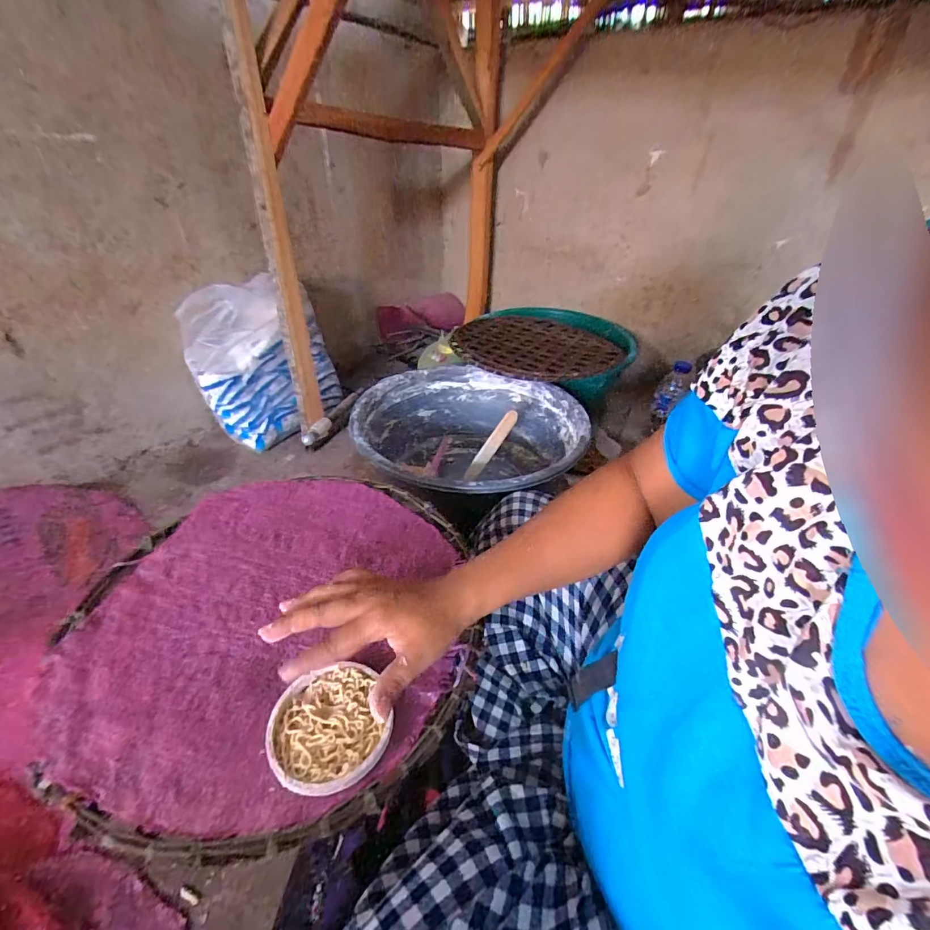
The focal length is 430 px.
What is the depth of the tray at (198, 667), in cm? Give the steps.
Endpoints: (38, 689), (460, 689)
Actual size ≈ 38.8 cm
Size in the image = 460 - 38 = 422 px
Distance = focal length × actual size / size in the image = 430 × 38.8 / 422 = 39.5 cm
